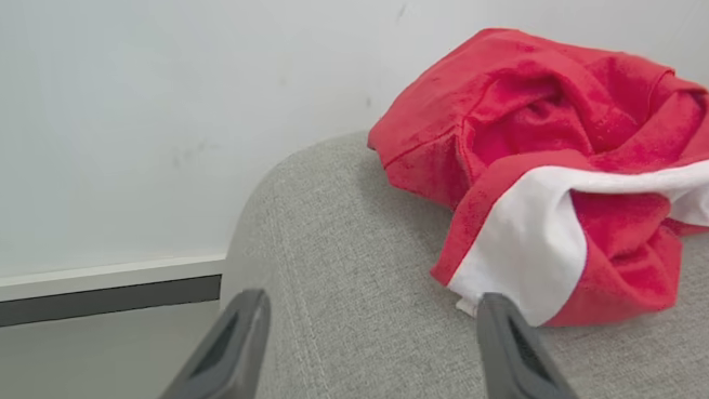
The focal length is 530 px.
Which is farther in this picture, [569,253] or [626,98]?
[626,98]

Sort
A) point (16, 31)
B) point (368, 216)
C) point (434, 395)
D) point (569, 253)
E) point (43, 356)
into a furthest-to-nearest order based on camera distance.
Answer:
point (43, 356), point (16, 31), point (368, 216), point (434, 395), point (569, 253)

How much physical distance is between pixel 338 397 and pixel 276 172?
186 mm

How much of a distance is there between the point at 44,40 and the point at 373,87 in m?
0.31

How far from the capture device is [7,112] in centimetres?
52.4

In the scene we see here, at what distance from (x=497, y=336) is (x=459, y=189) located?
13.2 centimetres

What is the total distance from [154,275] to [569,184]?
0.58 meters

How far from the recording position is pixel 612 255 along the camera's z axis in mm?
162

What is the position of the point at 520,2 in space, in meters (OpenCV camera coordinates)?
(0.176, -0.208, 0.585)

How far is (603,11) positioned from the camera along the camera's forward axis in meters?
0.61

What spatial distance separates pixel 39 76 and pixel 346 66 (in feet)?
0.96

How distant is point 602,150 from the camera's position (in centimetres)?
21.9

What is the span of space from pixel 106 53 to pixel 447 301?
44.7 cm

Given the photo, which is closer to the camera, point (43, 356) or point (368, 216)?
point (368, 216)

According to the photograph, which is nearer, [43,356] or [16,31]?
[16,31]

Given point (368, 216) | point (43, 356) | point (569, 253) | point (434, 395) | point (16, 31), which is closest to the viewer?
point (569, 253)

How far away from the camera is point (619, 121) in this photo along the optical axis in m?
0.22

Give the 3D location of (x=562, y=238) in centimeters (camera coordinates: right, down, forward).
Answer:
(6.1, 1.1, 15.3)

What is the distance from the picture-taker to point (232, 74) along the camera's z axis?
55.6 centimetres

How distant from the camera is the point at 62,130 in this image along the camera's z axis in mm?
545

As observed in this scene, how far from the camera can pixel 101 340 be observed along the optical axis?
0.63 meters

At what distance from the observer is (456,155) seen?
0.655ft

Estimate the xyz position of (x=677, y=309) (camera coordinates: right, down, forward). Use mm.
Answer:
(119, 40, 185)
